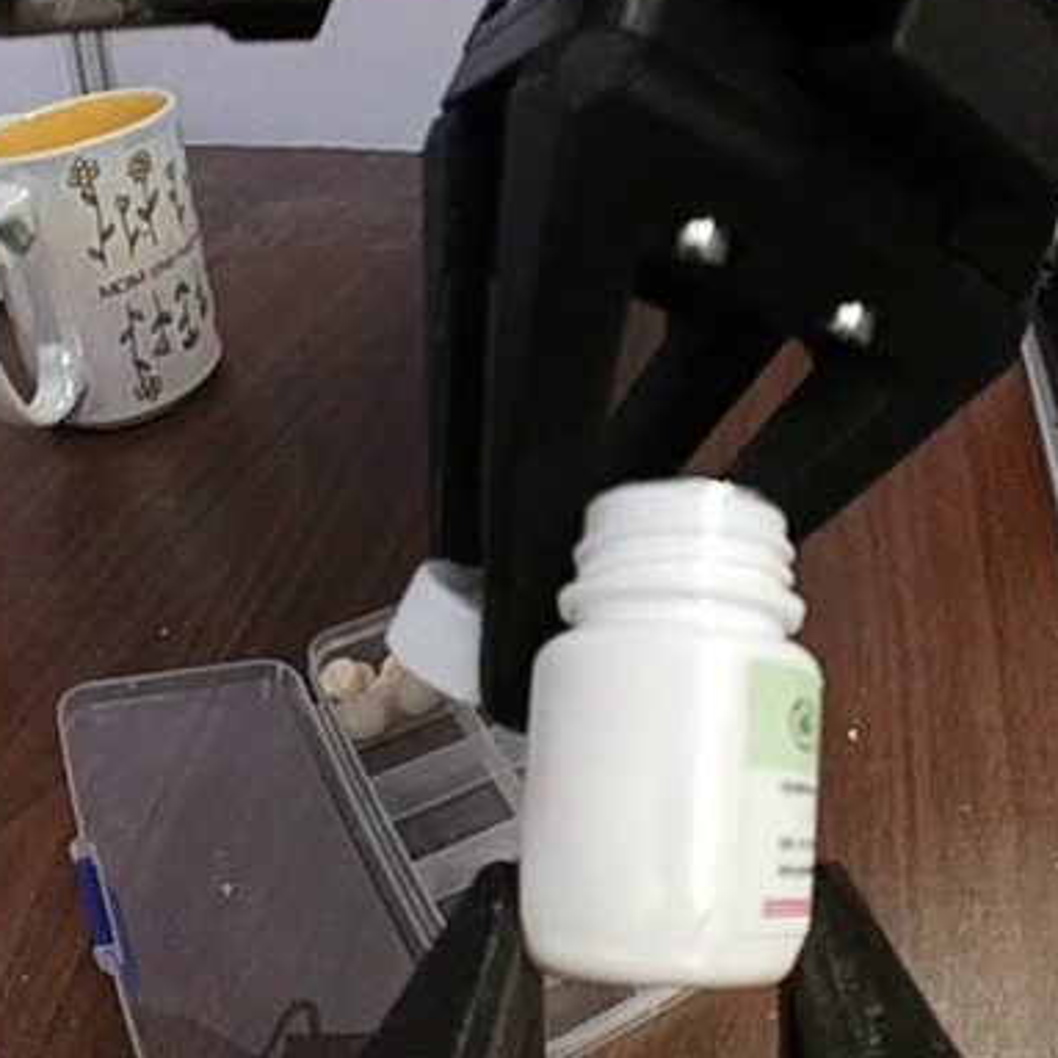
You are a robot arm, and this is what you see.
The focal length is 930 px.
> Is the white bottle @ x=678, y=703 small enough across to fit a 60 mm opening?
yes
> Give me the depth of the white bottle @ x=678, y=703.
approximately 80 mm
